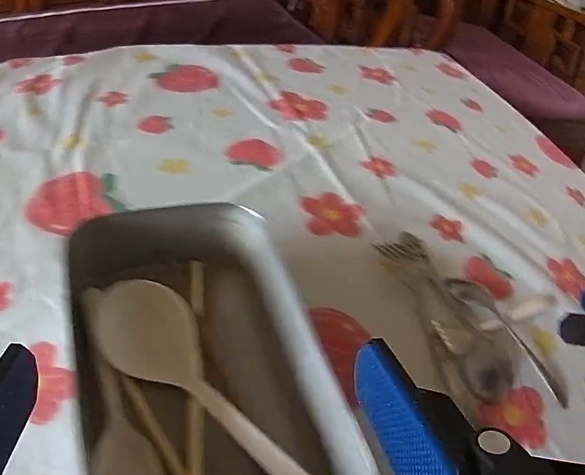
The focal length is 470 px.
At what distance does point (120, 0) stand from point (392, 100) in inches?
33.22

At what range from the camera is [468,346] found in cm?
32.0

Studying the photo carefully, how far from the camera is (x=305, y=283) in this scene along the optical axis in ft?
1.094

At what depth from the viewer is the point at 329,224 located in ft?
1.259

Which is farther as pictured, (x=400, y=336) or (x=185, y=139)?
(x=185, y=139)

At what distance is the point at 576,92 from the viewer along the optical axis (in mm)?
1116

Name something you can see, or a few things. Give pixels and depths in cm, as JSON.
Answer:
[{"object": "purple-cushioned bench", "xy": [15, 32], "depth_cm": 82.5}, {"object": "grey metal tray", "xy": [306, 376], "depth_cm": 25.1}, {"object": "smaller pale spoon", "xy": [126, 468], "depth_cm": 20.0}, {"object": "large white spoon", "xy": [153, 326], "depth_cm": 25.2}]

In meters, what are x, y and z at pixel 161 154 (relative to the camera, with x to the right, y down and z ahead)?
(-0.117, -0.075, 0.409)

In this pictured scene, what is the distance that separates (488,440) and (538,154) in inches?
23.21

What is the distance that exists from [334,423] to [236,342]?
90 mm

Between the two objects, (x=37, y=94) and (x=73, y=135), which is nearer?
(x=73, y=135)

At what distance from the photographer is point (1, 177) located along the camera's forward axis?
1.142 ft

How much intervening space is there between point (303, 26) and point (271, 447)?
100.7cm

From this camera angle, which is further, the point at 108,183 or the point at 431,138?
the point at 431,138

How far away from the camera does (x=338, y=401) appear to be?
0.214 m

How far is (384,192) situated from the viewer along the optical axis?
1.414 feet

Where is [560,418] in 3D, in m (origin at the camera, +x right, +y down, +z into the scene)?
(0.202, 0.129, 0.286)

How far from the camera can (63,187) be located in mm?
355
